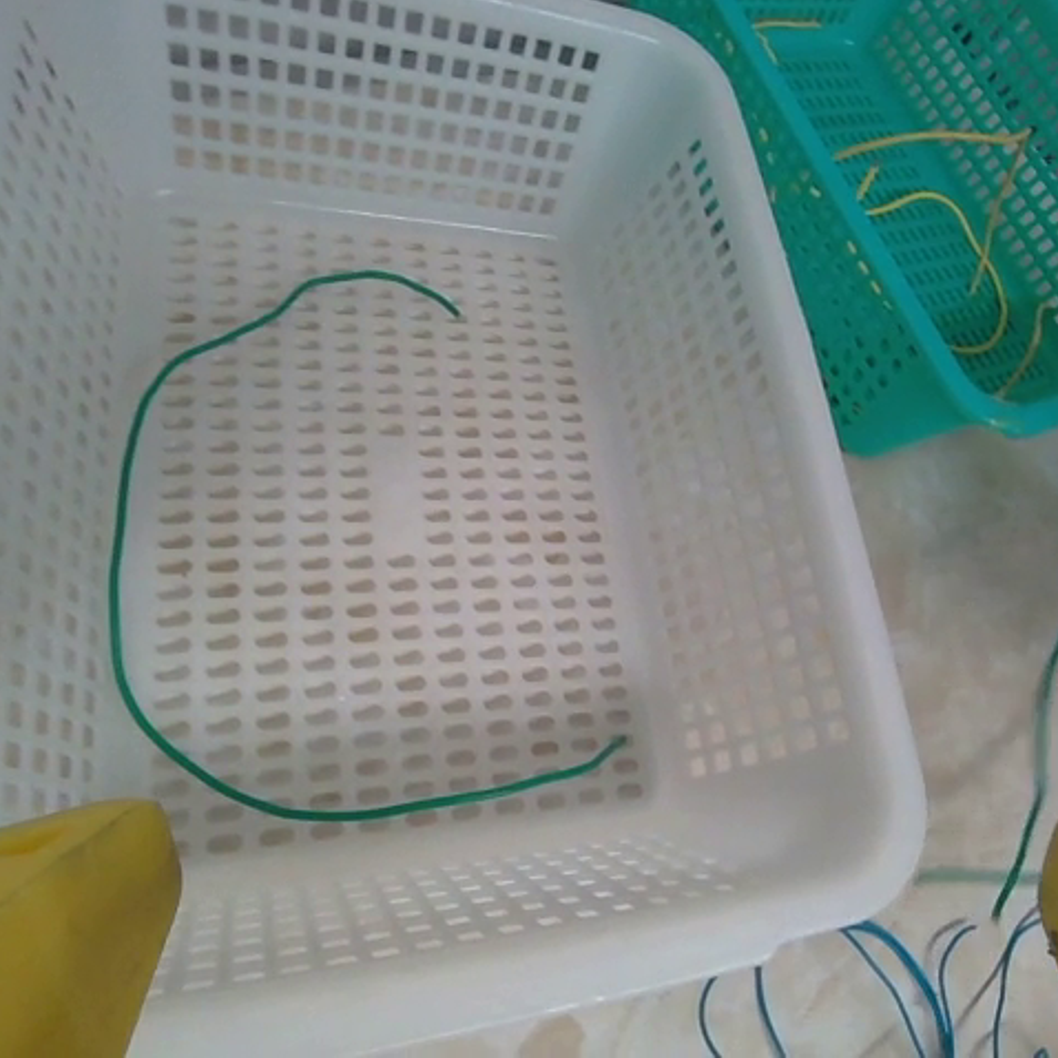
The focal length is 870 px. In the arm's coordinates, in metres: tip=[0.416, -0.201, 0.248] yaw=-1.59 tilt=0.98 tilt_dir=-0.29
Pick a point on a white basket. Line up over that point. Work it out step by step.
White basket: at (806, 439)
Where the gripper would land: (387, 919)
Offset right in the picture ≈ 0.117 m
Offset up in the picture ≈ 0.151 m
Picture right, in the arm's axes = (cos(yaw), sin(yaw)) = (cos(-1.59), sin(-1.59)) = (-0.019, -1.000)
Picture up, in the arm's axes = (-sin(yaw), cos(yaw)) = (1.000, -0.019)
Move = offset right × picture right + offset up × picture up = 0.117 × (-0.019, -1.000) + 0.151 × (1.000, -0.019) = (0.149, -0.120) m
New position = tip + move = (0.416, -0.201) + (0.149, -0.120) = (0.565, -0.321) m
Distance to move = √(0.149² + (-0.120)²) = 0.191 m
Lined up before moving (within 0.02 m)? 0.191 ≥ 0.02, so no
